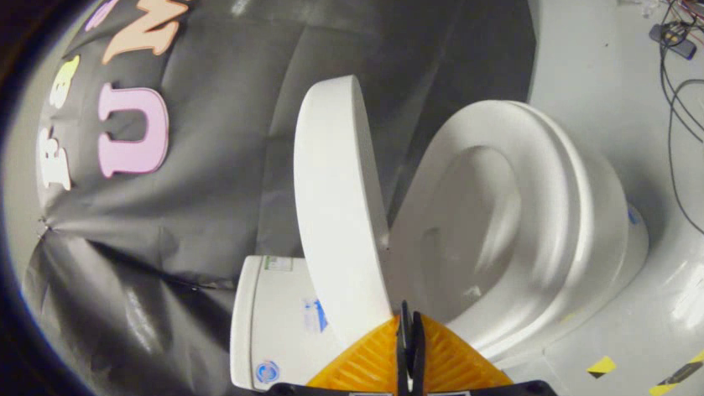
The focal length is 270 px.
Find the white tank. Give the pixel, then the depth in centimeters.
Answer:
(273, 322), 41.7 centimeters

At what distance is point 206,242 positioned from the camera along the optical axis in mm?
752

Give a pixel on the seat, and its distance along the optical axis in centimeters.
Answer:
(533, 175), 19.1 centimeters

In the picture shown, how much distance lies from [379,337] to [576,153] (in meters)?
0.209

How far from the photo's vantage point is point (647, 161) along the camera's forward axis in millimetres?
286

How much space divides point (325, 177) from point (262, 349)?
0.395 m

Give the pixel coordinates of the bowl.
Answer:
[470,234]

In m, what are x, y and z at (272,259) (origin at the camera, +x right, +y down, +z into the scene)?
(-0.174, 0.145, 0.557)

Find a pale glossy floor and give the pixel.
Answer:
[608,66]

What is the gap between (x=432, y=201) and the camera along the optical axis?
0.394 m

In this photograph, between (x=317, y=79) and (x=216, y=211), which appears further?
(x=216, y=211)

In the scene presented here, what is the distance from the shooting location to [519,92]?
65.4 centimetres

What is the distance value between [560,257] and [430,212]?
25.8 cm

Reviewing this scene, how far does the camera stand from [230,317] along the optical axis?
2.161 ft

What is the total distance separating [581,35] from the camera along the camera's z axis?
42.6 centimetres

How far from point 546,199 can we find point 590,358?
0.509 metres

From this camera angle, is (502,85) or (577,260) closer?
(577,260)

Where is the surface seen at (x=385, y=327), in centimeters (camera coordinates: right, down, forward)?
(1.3, 7.2, 12.0)

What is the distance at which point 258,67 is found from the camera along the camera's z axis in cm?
59.0

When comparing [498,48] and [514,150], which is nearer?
[514,150]

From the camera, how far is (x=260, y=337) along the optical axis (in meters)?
0.387
